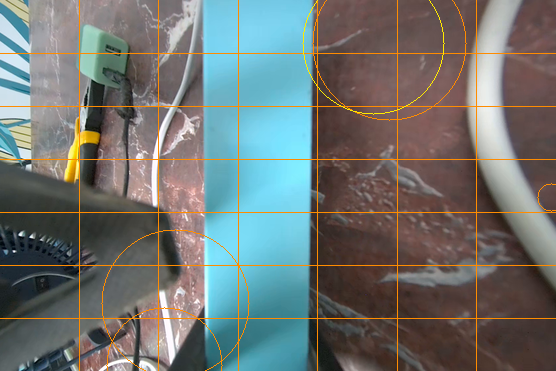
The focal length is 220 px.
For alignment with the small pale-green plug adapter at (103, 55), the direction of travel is left.
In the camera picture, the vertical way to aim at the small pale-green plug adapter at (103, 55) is up.
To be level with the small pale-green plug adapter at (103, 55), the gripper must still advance 0.157 m.
